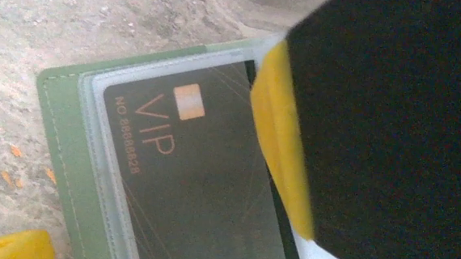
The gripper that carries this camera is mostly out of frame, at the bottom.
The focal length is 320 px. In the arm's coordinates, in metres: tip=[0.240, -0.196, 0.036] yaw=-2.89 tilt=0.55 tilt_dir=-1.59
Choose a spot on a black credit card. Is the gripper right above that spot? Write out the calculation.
Black credit card: at (202, 202)
Where the gripper would land: (204, 238)
Offset right in the picture ≈ -0.001 m
Offset up in the picture ≈ 0.012 m
Picture right, in the arm's axes = (cos(yaw), sin(yaw)) = (cos(-2.89), sin(-2.89)) = (-0.969, -0.249)
Picture up, in the arm's axes = (-sin(yaw), cos(yaw)) = (0.249, -0.969)
Move = offset right × picture right + offset up × picture up = -0.001 × (-0.969, -0.249) + 0.012 × (0.249, -0.969) = (0.004, -0.011) m
New position = tip + move = (0.240, -0.196) + (0.004, -0.011) = (0.244, -0.207) m
Length of the move = √(0.004² + (-0.011)²) = 0.012 m
Lined up (within 0.02 m)? 0.012 < 0.02, so yes
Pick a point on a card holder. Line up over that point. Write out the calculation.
Card holder: at (65, 178)
Where the gripper would land: (204, 238)
Offset right in the picture ≈ -0.047 m
Offset up in the picture ≈ 0.019 m
Picture right, in the arm's axes = (cos(yaw), sin(yaw)) = (cos(-2.89), sin(-2.89)) = (-0.969, -0.249)
Picture up, in the arm's axes = (-sin(yaw), cos(yaw)) = (0.249, -0.969)
Move = offset right × picture right + offset up × picture up = -0.047 × (-0.969, -0.249) + 0.019 × (0.249, -0.969) = (0.050, -0.007) m
New position = tip + move = (0.240, -0.196) + (0.050, -0.007) = (0.290, -0.203) m
Length of the move = √(0.050² + (-0.007)²) = 0.050 m
Lined up before moving (within 0.02 m)? 0.050 ≥ 0.02, so no
